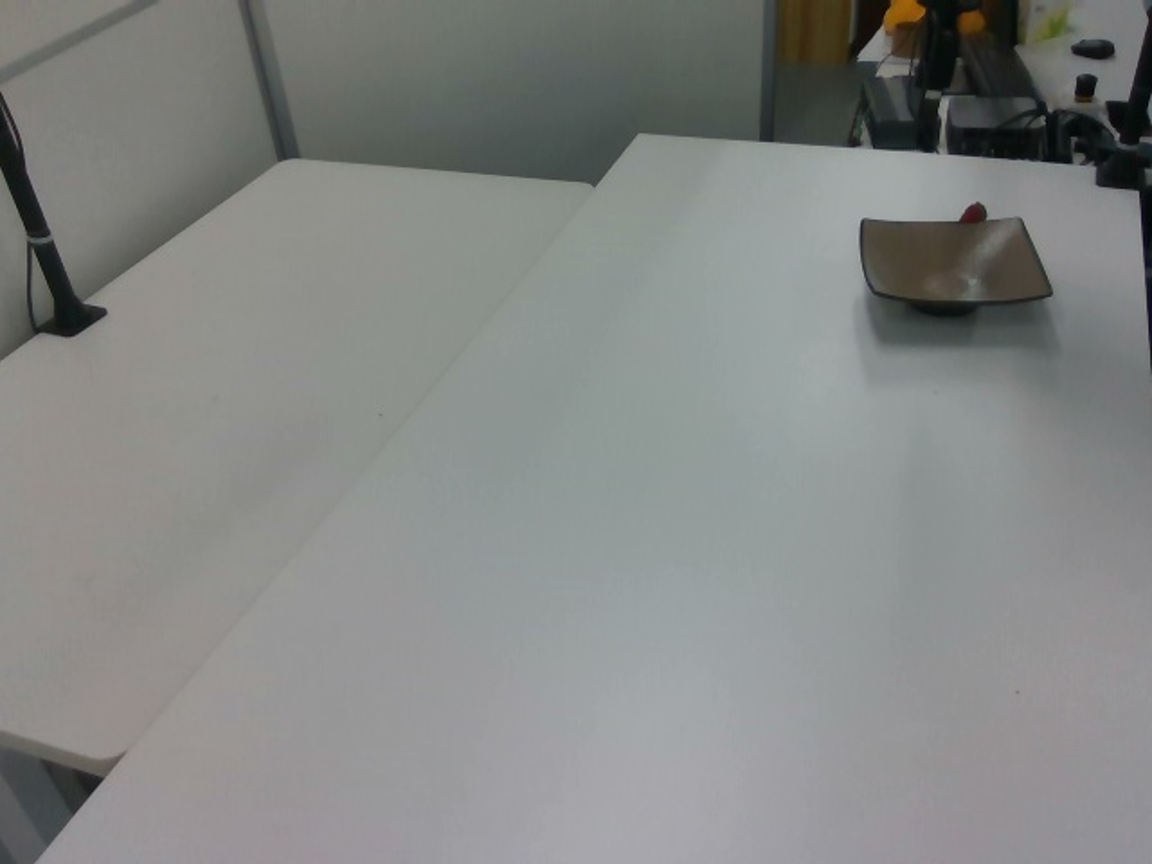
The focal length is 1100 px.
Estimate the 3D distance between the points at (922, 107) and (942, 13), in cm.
10.3
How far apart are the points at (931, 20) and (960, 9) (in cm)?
6.2
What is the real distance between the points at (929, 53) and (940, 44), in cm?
5.4
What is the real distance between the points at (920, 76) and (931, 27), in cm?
10.0
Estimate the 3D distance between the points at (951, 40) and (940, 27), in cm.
3.0
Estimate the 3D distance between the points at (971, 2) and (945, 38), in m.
0.051
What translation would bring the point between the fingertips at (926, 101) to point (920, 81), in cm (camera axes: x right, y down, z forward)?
0.3, -3.3, 3.0
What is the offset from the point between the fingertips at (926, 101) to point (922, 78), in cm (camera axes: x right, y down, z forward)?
0.4, -3.6, 2.7
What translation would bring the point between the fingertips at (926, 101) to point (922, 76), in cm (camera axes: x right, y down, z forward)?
0.4, -3.8, 2.5
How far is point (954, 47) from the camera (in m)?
1.195
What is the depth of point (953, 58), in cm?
120.1
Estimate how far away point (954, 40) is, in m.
1.191
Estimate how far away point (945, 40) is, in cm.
119.3
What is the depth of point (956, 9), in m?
1.200
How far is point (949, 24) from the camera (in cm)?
121.0
